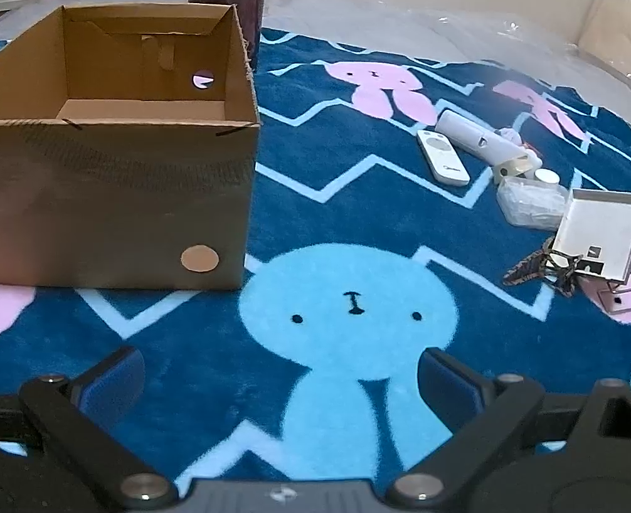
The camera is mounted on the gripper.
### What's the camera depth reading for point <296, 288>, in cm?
Approximately 33.2 cm.

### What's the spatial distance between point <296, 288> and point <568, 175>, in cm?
Roughly 42.2 cm.

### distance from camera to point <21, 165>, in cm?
The depth is 22.5 cm.

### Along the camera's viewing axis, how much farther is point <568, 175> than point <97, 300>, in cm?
Looks like 24.8 cm.

